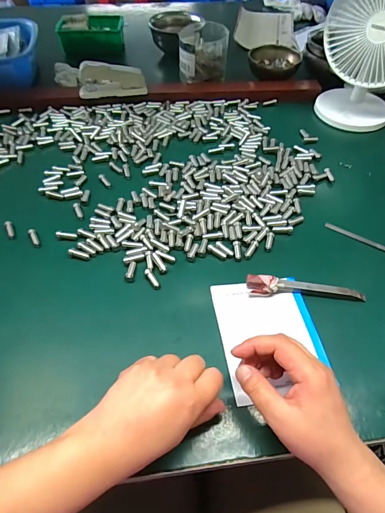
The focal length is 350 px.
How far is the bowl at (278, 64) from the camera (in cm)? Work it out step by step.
Edges: (248, 62), (301, 62)
Actual size ≈ 11.7 cm
Apparent size = 301 - 248 = 53 px
Distance from the camera = focal length · actual size / apparent size = 350 · 11.7 / 53 = 77.3 cm
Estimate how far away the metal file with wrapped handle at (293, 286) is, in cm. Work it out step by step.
Edges: (246, 287), (362, 294)
Actual size ≈ 13.7 cm
Apparent size = √((362 - 246)² + (294 - 287)²) = 116 px
Distance from the camera = focal length · actual size / apparent size = 350 · 13.7 / 116 = 41.3 cm
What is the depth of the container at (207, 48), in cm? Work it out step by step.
Edges: (206, 21), (206, 81)
Actual size ≈ 12.9 cm
Apparent size = 81 - 21 = 60 px
Distance from the camera = focal length · actual size / apparent size = 350 · 12.9 / 60 = 75.2 cm
